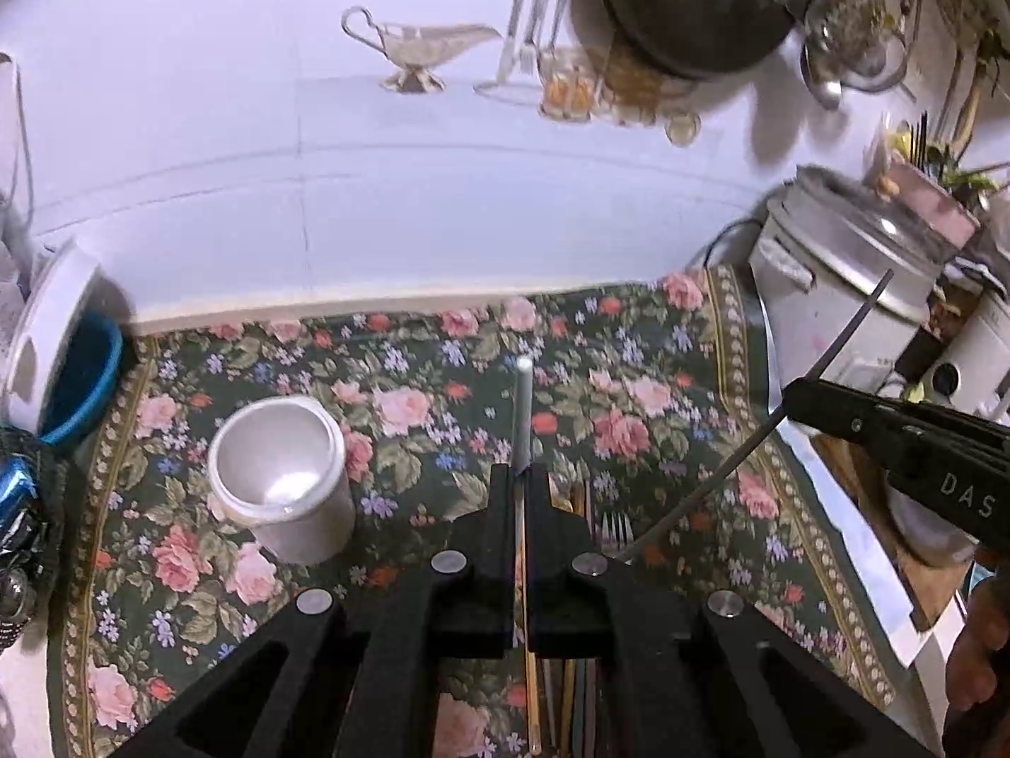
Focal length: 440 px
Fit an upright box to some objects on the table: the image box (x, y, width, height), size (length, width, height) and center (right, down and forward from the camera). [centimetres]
- white cup: [208, 396, 147, 169]; [9.2, 8.9, 9.3]; [-15.0, 7.9, 26.8] cm

